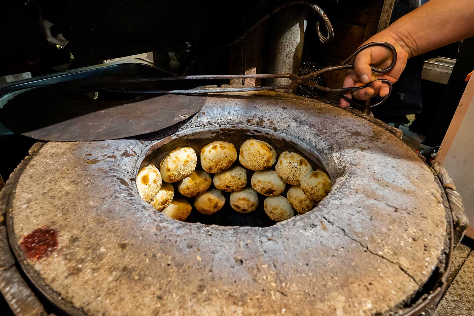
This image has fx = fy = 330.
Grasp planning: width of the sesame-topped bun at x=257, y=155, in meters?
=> 0.083 m
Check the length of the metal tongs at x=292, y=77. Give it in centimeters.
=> Probably 62.5 cm.
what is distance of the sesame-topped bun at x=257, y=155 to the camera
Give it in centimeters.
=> It's roughly 75.1 cm from the lens.
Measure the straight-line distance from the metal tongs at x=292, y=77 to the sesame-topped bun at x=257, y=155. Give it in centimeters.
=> Looks like 18.8 cm.
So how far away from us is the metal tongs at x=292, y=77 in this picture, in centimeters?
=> Maybe 73.8 cm.
